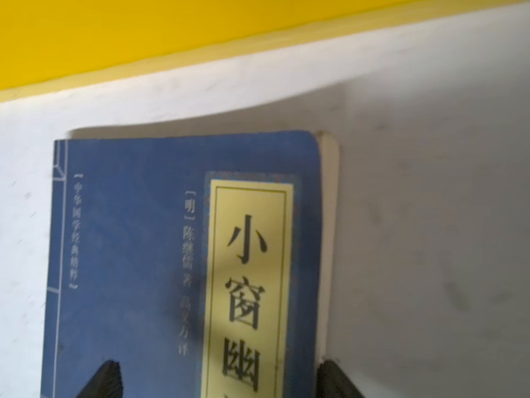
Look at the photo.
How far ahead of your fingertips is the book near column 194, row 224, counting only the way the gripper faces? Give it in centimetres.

About 2.9cm

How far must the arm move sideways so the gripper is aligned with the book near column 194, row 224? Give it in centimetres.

Left 0.7cm

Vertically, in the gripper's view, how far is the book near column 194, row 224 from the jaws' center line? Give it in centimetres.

Up 3.3cm

